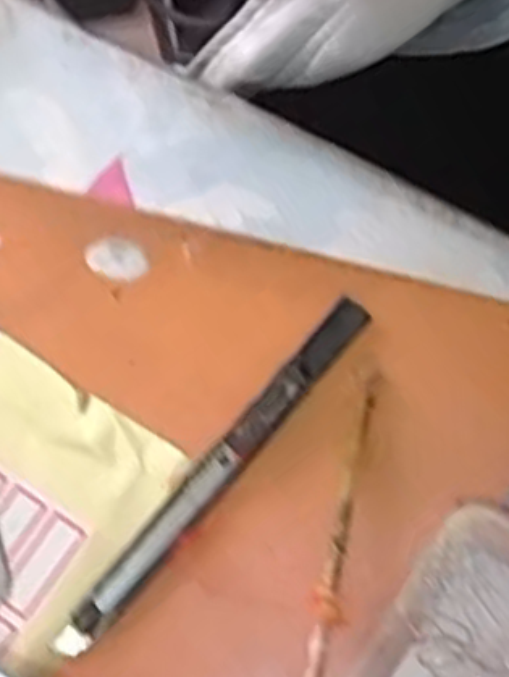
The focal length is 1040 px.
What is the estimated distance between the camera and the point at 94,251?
13.24 inches

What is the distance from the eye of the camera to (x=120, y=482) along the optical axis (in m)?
0.320

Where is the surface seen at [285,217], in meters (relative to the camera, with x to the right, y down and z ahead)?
(0.010, -0.039, 0.332)

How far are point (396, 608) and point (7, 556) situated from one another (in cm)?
11.9

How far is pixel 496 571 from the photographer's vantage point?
0.983ft

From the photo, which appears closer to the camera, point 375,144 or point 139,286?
point 139,286

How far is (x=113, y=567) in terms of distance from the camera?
0.314 meters

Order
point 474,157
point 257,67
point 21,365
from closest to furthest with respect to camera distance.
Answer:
point 21,365
point 257,67
point 474,157

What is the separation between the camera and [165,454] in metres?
0.319

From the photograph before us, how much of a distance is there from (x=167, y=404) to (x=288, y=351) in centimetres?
4.1

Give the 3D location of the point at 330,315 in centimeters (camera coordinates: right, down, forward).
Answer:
(2.3, -0.7, 32.0)

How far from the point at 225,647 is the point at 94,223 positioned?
140mm

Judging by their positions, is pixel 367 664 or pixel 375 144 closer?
pixel 367 664

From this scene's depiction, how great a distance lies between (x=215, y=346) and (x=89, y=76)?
0.336 ft

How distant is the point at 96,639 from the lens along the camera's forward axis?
1.018 ft

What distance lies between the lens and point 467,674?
0.296 m

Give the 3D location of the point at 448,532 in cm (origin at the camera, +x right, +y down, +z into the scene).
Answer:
(5.7, 5.8, 30.3)

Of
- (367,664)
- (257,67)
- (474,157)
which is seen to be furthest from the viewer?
(474,157)

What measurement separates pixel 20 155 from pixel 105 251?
4.5 cm

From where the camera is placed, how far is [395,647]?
29.9 centimetres

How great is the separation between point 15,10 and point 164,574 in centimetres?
19.4

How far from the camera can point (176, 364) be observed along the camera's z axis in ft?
1.067

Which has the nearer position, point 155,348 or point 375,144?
point 155,348
